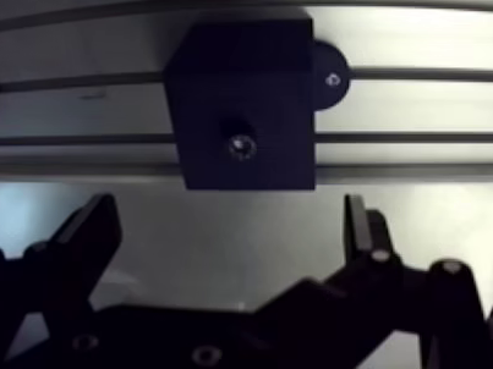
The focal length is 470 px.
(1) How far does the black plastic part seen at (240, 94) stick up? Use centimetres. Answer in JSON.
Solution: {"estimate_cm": 7.2}
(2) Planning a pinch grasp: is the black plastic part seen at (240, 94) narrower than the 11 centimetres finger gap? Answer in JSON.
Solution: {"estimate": true}
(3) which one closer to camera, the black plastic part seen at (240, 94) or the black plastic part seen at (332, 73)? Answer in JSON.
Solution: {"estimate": "black plastic part seen at (240, 94)"}
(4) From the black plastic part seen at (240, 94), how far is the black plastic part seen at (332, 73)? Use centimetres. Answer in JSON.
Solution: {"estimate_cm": 7.7}
